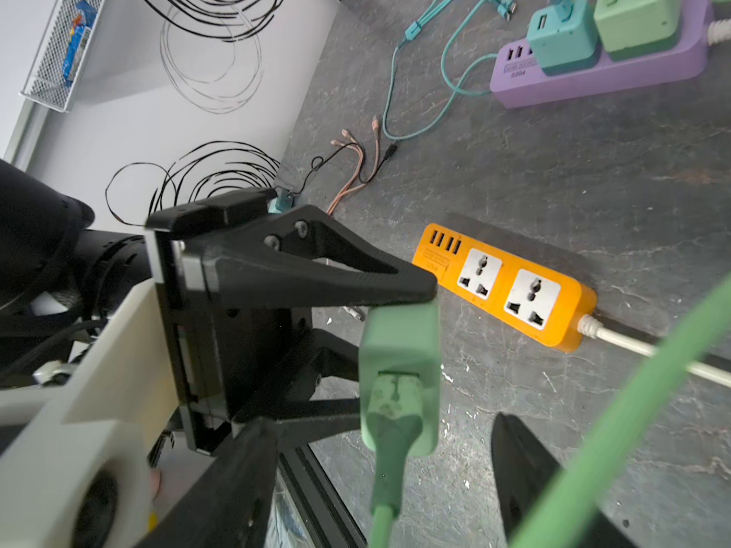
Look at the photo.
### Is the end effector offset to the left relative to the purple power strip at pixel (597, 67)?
yes

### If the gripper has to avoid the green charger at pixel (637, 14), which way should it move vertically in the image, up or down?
down

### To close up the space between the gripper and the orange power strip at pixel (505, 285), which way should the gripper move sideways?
right

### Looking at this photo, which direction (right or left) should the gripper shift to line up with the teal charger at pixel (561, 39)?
right

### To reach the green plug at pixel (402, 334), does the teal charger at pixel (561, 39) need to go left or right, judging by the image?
left

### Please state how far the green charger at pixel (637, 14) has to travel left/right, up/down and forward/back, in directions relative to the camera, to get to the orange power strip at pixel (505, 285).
6.6 centimeters left, then 17.1 centimeters down, then 5.5 centimeters forward

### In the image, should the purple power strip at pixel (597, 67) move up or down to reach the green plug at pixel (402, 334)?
down

